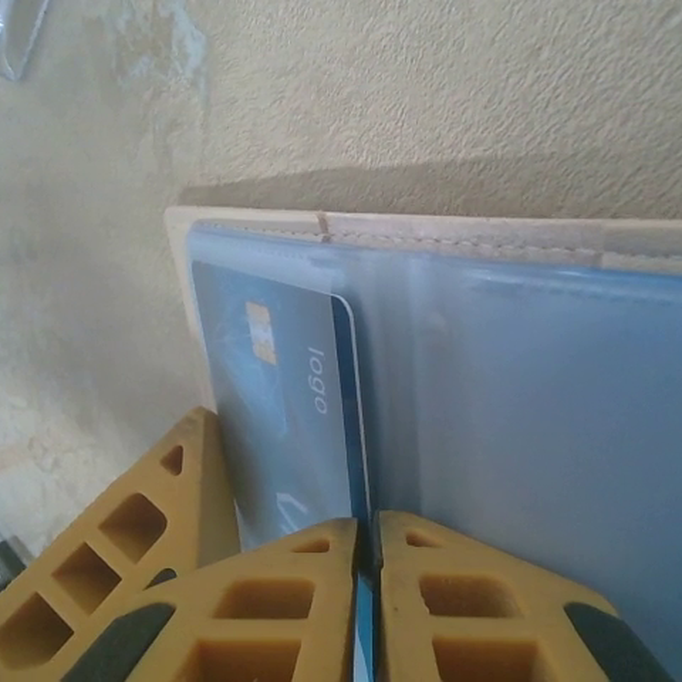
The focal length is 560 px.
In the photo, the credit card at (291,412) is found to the left of the gripper.
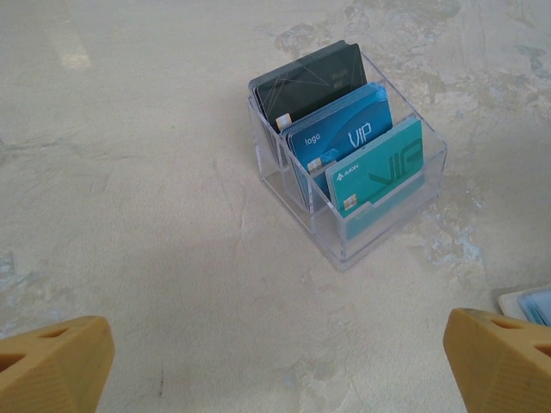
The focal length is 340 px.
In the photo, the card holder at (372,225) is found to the right of the gripper.
